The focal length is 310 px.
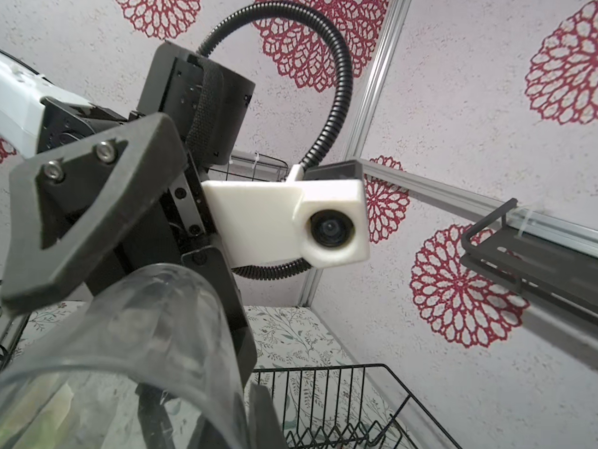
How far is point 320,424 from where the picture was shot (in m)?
0.567

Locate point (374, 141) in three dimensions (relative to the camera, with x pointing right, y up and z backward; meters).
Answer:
(0.188, 0.204, -0.865)

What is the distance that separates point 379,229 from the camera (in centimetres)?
81.9

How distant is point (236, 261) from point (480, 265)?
1.504ft

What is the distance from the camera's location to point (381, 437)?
1.942 ft

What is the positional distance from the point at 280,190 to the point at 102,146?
0.081 metres

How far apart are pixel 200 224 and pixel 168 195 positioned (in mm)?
21

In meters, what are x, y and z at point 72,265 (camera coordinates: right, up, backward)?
(-0.053, -0.009, -0.064)

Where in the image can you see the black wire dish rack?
(377, 418)

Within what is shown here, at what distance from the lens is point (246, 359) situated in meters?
0.159

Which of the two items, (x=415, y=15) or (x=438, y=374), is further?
(x=415, y=15)

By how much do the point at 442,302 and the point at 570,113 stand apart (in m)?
0.344

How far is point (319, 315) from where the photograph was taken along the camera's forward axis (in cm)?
96.1

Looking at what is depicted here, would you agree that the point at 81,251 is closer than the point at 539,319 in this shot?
Yes

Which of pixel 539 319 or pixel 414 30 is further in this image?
pixel 414 30

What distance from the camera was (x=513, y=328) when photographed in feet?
1.868

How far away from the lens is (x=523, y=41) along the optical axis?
609mm

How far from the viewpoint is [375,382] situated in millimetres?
760
